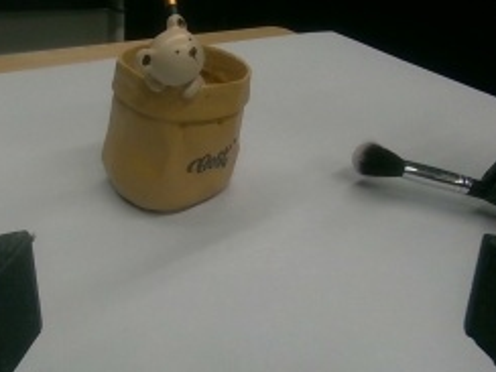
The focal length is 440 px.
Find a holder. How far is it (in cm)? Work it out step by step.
Position in the image: (175, 135)
Opposite edges: (157, 210), (191, 32)
Size in pixels = √((191 − 157)² + (210 − 32)²) = 181 px
Real size ≈ 9.7 cm
Distance from the camera = focal length × real size / size in pixels = 440 × 9.7 / 181 = 23.6 cm
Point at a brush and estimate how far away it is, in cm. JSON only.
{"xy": [399, 167], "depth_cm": 30.4}
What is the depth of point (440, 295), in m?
0.240
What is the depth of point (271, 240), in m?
0.257
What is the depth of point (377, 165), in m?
0.305
